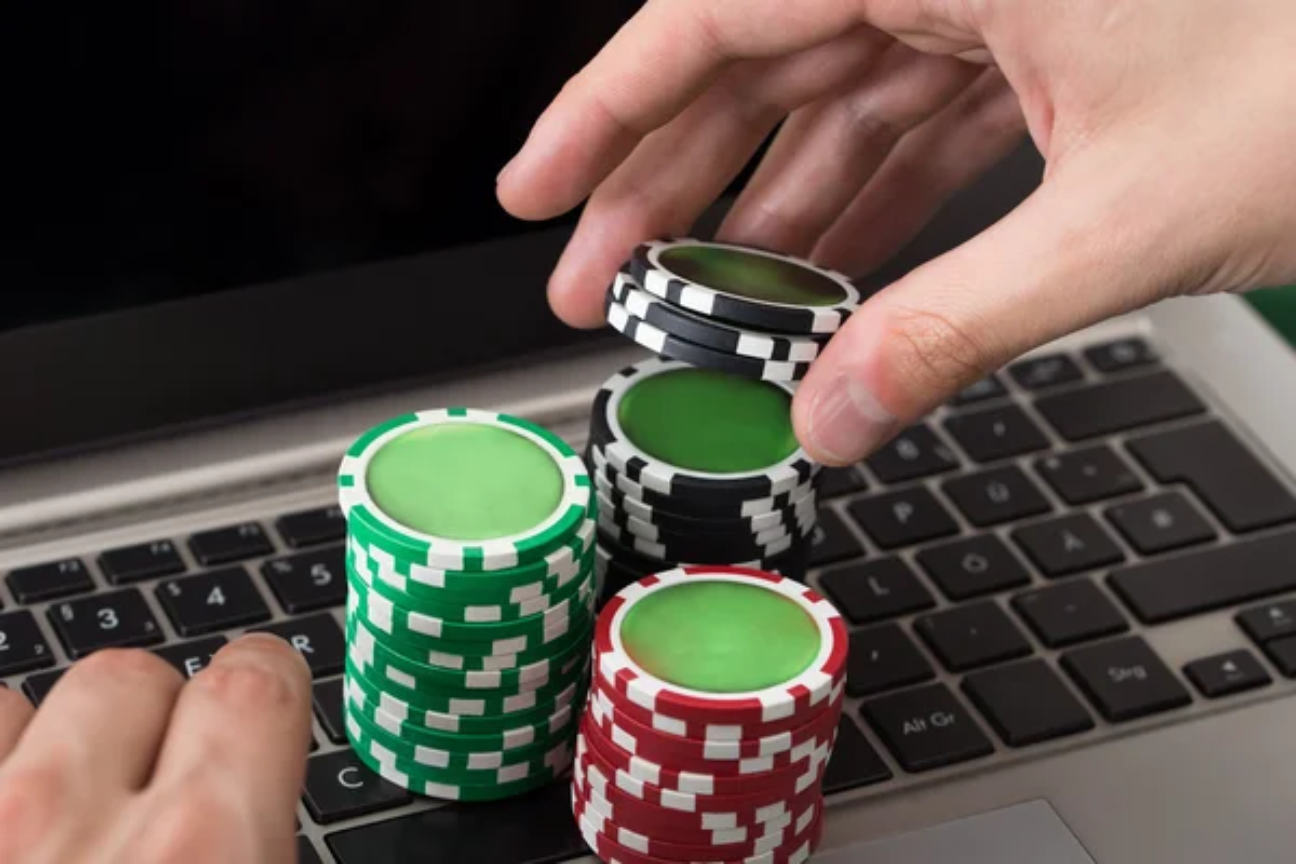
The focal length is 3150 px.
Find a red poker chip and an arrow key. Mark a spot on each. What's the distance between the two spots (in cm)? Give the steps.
Red poker chip: at (711, 748), depth ≈ 48.4 cm
Arrow key: at (1227, 675), depth ≈ 55.7 cm
Difference across the image ≈ 9.3 cm
Depth difference = 55.7 − 48.4 = 7.3 cm
Distance = √(difference across the image² + depth difference²) = √(9.3² + 7.3²) = 11.8 cm
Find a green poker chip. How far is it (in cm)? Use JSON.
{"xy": [463, 489], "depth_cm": 50.9}
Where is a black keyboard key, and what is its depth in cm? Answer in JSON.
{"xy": [1119, 405], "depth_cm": 62.0}
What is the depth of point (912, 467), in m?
0.599
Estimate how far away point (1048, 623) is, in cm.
56.4
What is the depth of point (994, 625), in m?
0.563
